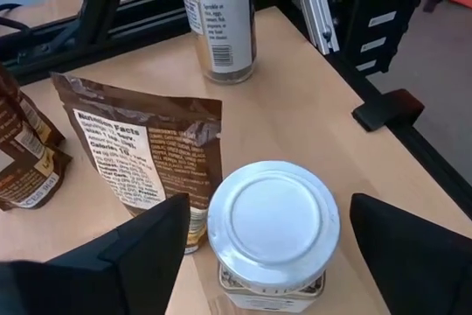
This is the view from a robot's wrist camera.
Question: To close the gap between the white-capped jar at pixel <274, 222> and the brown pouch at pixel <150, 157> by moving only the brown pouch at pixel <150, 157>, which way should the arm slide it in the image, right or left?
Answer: Right.

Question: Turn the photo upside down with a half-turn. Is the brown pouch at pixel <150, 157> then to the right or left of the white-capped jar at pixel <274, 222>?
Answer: Right.

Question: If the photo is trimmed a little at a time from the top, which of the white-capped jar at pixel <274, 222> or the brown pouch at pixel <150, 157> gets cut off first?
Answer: The brown pouch.

